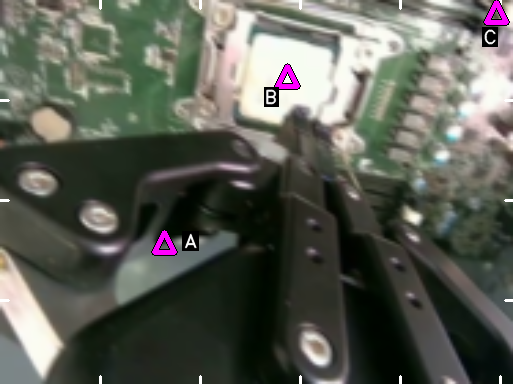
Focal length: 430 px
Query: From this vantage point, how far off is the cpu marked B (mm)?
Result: It's 199 mm away.
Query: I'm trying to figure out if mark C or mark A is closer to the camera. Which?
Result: Mark A is closest.
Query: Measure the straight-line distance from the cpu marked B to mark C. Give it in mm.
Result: Around 95 mm.
